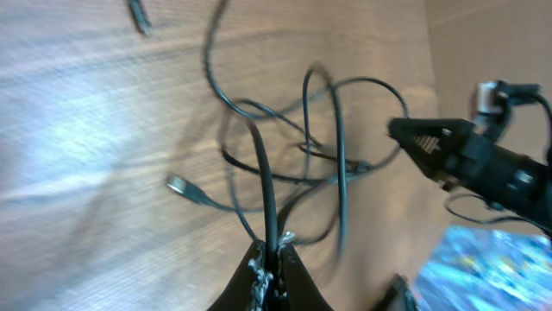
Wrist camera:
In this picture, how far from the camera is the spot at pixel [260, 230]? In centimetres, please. 33.1
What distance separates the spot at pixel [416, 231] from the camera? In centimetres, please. 65.8
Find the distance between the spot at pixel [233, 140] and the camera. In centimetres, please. 31.0
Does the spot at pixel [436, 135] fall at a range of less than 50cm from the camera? yep
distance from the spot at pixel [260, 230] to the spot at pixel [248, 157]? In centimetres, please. 8.7
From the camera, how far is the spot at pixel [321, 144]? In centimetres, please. 41.9
